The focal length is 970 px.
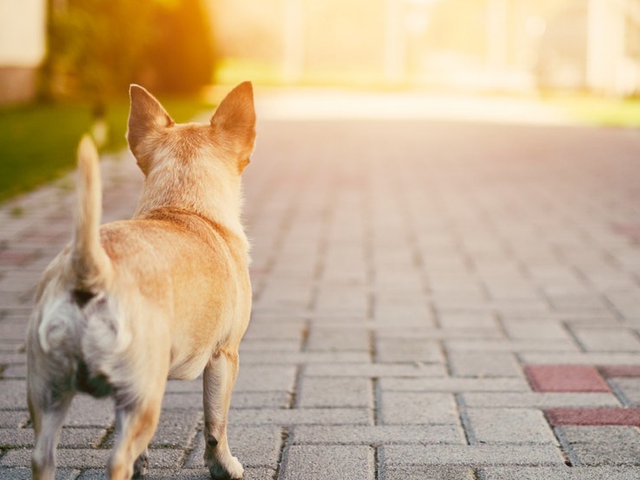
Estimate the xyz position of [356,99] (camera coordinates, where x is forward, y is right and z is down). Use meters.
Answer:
(22.17, 0.85, -3.24)

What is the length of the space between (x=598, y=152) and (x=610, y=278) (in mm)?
6830

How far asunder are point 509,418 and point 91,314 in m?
1.69

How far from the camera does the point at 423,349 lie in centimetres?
427

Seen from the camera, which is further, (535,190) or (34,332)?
(535,190)

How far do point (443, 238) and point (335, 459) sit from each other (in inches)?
153

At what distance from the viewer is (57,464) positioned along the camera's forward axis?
3.06 meters

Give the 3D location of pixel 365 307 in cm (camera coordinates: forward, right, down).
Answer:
(499, 23, 35)

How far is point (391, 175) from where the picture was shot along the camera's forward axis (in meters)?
9.94

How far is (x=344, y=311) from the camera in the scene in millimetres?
4920

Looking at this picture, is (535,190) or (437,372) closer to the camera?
(437,372)

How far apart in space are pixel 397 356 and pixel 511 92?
2174 cm

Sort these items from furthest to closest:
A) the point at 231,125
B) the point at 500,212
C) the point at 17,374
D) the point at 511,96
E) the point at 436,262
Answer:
the point at 511,96 → the point at 500,212 → the point at 436,262 → the point at 17,374 → the point at 231,125

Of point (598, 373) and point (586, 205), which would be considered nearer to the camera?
point (598, 373)

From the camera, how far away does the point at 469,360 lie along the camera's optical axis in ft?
13.4

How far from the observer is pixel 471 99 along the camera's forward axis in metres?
23.4

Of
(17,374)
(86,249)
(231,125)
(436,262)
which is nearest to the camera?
(86,249)

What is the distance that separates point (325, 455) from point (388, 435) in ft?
0.89

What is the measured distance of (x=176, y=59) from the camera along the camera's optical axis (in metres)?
21.9

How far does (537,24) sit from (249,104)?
22.6 metres

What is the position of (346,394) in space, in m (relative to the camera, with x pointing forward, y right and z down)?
(3.69, 0.10, 0.58)

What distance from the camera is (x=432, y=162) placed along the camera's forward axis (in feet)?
36.1

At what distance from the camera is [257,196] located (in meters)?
8.45
